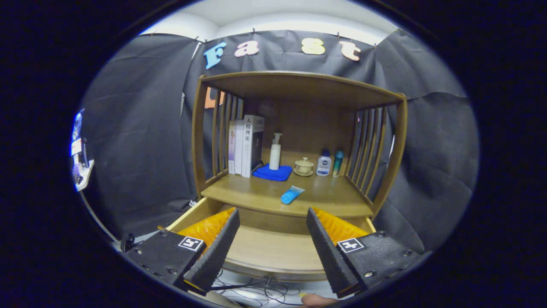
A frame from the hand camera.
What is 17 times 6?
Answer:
17 times 6 is 102.
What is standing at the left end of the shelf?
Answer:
A few upright books with pale covers are standing there.
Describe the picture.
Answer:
A fisheye view shows an open two-jaw gripper facing a wooden shelf unit with books, bottles, a blue cloth, a small lidded cup and a blue tube, with an open drawer below and black fabric around it.
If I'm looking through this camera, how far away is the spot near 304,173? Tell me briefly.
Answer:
555 mm, roughly.
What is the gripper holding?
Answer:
The gripper isn't holding anything; its jaws are open.
